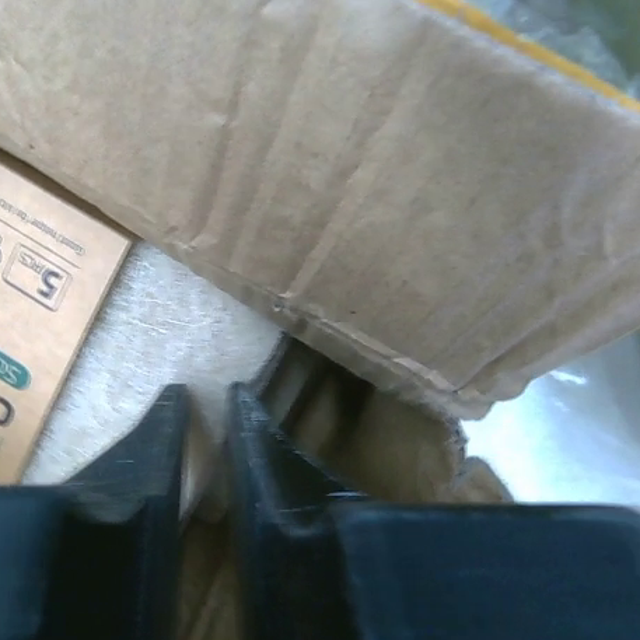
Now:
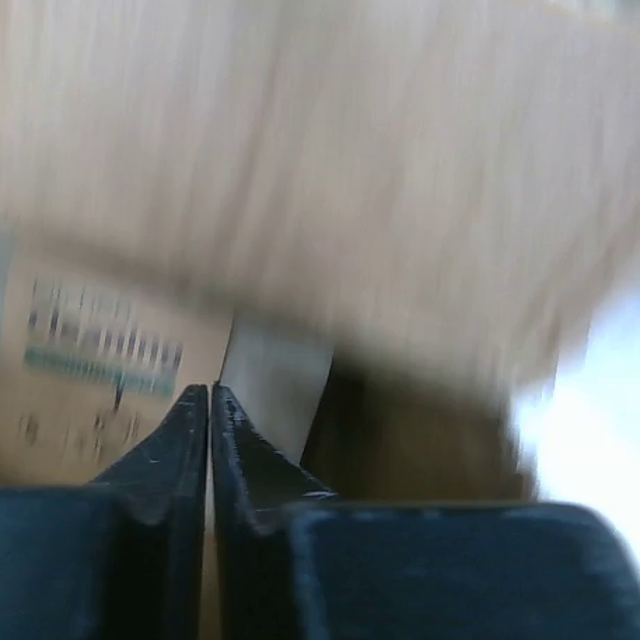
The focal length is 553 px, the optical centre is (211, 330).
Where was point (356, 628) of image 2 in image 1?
on the gripper
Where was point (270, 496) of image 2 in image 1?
on the gripper
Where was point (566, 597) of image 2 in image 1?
on the gripper
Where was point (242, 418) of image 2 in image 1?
on the gripper
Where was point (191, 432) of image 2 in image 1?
on the gripper
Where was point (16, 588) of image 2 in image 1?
on the gripper
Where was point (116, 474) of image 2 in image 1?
on the gripper
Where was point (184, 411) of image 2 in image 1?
on the gripper
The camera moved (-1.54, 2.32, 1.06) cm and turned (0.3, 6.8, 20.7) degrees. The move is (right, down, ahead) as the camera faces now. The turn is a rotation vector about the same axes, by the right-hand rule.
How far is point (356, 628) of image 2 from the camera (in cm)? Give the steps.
Match in image 1: it moves with the camera, so can't triangulate
Depth: about 2.9 cm
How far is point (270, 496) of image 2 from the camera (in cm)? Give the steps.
Match in image 1: it moves with the camera, so can't triangulate
Depth: about 8.0 cm
